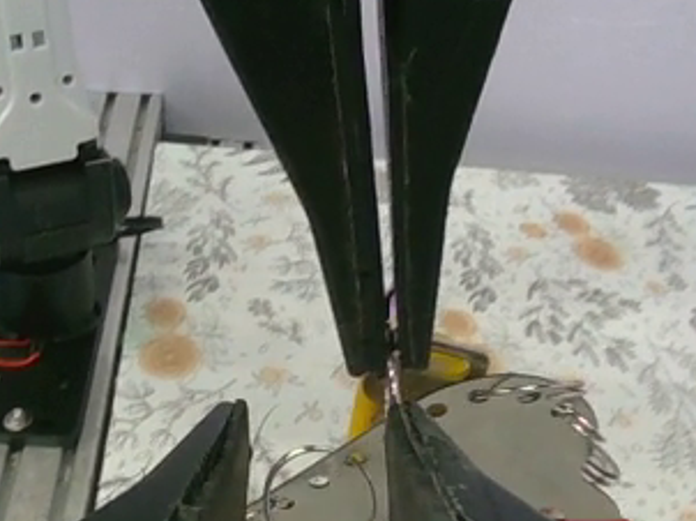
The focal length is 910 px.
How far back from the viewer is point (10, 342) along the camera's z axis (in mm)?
550

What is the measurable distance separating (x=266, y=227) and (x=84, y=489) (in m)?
0.27

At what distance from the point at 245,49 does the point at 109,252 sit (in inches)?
20.89

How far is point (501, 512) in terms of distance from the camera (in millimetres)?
97

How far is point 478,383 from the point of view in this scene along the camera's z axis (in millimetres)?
169

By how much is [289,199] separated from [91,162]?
26.3cm

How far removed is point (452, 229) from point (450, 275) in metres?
0.06

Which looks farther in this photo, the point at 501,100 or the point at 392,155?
the point at 501,100

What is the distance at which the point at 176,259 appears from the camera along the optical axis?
65.1cm

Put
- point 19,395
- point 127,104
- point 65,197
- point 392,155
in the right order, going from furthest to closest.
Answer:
point 127,104 → point 19,395 → point 65,197 → point 392,155

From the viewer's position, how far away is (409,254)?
0.15 meters

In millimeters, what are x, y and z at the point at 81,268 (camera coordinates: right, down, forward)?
(-160, 5, 539)

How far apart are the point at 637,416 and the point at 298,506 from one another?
17.88 inches

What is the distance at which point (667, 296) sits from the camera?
698 millimetres

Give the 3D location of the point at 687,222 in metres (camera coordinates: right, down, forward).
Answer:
(0.291, -0.032, 0.782)

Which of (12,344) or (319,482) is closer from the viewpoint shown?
(319,482)

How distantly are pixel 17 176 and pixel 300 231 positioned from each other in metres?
0.27

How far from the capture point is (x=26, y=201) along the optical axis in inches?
18.53

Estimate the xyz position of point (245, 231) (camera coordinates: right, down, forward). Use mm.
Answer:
(-78, -21, 688)

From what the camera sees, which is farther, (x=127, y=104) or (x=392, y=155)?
(x=127, y=104)

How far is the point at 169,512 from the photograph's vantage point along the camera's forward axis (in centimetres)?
9.5

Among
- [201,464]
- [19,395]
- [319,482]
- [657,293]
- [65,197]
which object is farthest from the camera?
[657,293]

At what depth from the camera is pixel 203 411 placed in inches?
21.40
